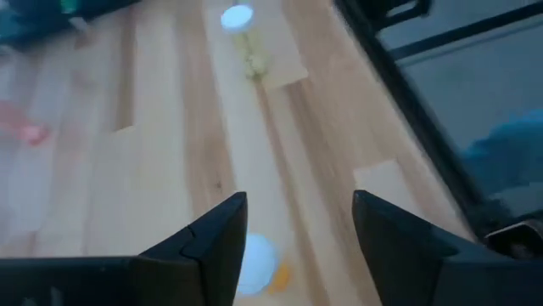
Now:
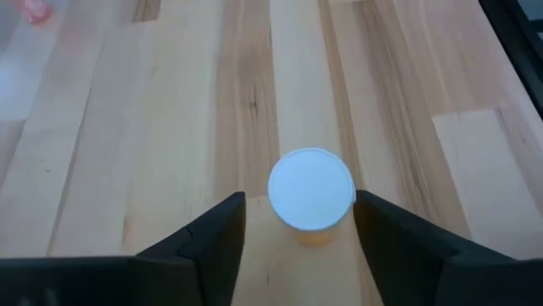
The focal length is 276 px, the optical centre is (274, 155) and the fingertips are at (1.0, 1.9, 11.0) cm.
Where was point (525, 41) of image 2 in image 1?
[409, 102]
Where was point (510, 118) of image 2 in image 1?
[406, 164]
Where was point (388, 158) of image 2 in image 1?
[322, 208]
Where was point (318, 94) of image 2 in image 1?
[266, 168]
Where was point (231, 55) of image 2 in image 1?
[194, 144]
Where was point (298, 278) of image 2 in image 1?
out of view
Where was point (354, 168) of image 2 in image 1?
[297, 220]
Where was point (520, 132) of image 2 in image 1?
[415, 174]
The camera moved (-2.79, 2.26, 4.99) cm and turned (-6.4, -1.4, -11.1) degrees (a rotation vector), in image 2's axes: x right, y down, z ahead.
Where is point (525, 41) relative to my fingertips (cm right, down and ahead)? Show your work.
In image 1: (409, 102)
Lens distortion: small
Corrected for the turn = (409, 102) rotated by (6.4, 1.4, 11.1) degrees = (432, 98)
Disparity in x = 432 - 525 = -93 px
Pixels from centre = 432 - 274 = 158 px
Depth = (focal length · move right - pixels from centre · move ahead) / disparity = (276 · (-2.79) - 158 · 4.99) / (-93) = (-770.04 - 788.42) / (-93) = -1558.46 / (-93) = 16.8 cm
Right of the camera ≈ 15.5 cm
Down from the camera ≈ -7.0 cm
Offset = (right, down, depth) - fingertips = (15.5, -7.0, 16.8) - (1.0, 1.9, 11.0) = (14.5, -8.9, 5.8) cm
Is that point where the fingertips would close? no
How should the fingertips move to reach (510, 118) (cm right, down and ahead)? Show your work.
In image 1: (406, 164)
Lens distortion: small
Corrected for the turn = (406, 164) rotated by (6.4, 1.4, 11.1) degrees = (413, 159)
Disparity in x = 413 - 510 = -97 px
Pixels from centre = 413 - 274 = 139 px
Depth = (focal length · move right - pixels from centre · move ahead) / disparity = (276 · (-2.79) - 139 · 4.99) / (-97) = (-770.04 - 693.61) / (-97) = -1463.65 / (-97) = 15.1 cm
Right of the camera ≈ 13.1 cm
Down from the camera ≈ -2.1 cm
Offset = (right, down, depth) - fingertips = (13.1, -2.1, 15.1) - (1.0, 1.9, 11.0) = (12.1, -4.0, 4.1) cm
Is that point where the fingertips would close? no
